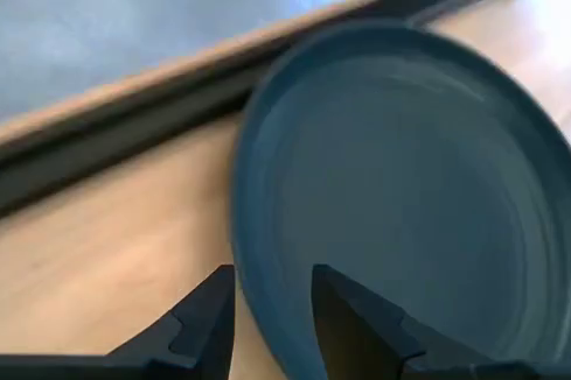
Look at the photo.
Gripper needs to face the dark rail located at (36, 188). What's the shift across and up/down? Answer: Approximately 8cm left and 2cm up.
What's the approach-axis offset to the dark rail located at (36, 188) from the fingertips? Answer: Something like 3cm.
